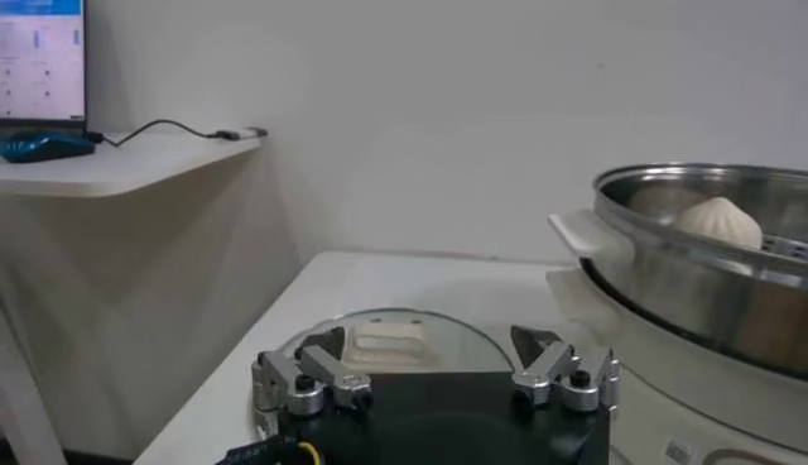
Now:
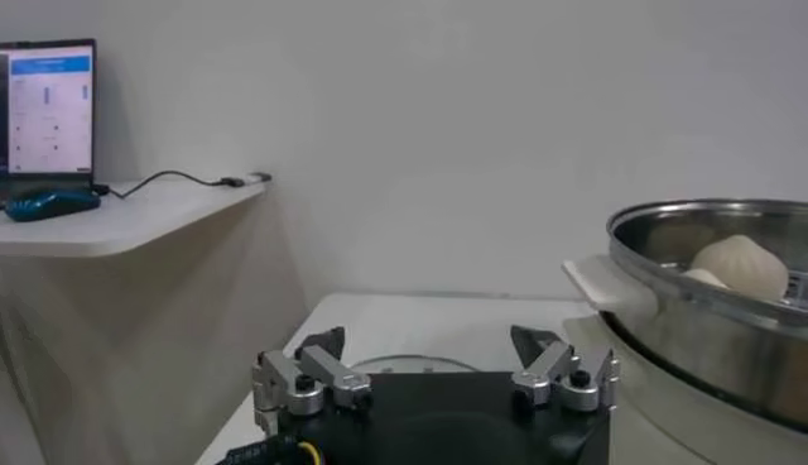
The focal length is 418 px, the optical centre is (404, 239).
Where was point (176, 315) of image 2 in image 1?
[170, 268]
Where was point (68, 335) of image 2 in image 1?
[63, 285]
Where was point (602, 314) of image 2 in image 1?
[583, 262]
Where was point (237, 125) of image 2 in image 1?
[233, 78]
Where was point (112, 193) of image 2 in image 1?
[107, 142]
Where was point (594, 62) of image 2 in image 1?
[593, 26]
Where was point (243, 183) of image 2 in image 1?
[238, 137]
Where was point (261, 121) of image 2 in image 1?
[258, 75]
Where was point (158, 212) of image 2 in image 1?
[154, 160]
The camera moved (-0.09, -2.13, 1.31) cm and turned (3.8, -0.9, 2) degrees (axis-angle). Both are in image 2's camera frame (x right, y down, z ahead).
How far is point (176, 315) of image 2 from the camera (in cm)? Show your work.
In image 1: (170, 268)
Lens distortion: small
Without the rotation = (170, 268) rotated by (-3.8, 0.9, -2) degrees = (178, 304)
Disparity in y = 304 - 315 = -11 px
Pixels from centre = 304 - 239 = 65 px
Depth = (focal length · move down - pixels from centre · move ahead) / disparity = (418 · (-2.13) - 65 · 1.31) / (-11) = (-890.34 - 85.15) / (-11) = -975.49 / (-11) = 88.7 cm
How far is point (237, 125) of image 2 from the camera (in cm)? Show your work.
In image 1: (233, 78)
Lens distortion: small
Without the rotation = (233, 78) rotated by (-3.8, 0.9, -2) degrees = (239, 116)
Disparity in y = 116 - 125 = -9 px, too small to triangulate
Estimated depth ≈ 74.5 cm
